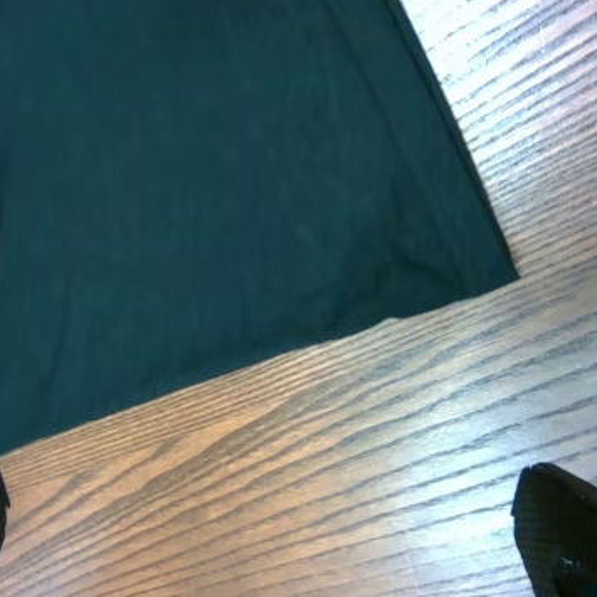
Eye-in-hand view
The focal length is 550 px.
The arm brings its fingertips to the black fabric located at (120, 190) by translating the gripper 2.6 inches left, 0.3 inches up and 7.2 inches forward.
